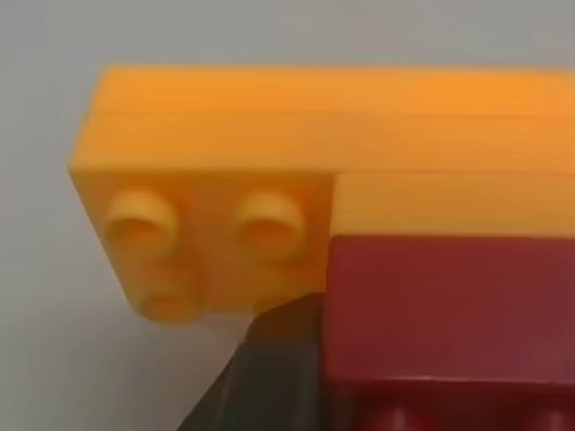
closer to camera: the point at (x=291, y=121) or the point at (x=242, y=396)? point at (x=242, y=396)
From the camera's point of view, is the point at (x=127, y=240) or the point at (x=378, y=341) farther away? point at (x=127, y=240)
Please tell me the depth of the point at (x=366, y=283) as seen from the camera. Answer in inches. 3.1
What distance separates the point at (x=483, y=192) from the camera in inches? 3.4
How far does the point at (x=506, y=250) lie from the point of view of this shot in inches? 3.2
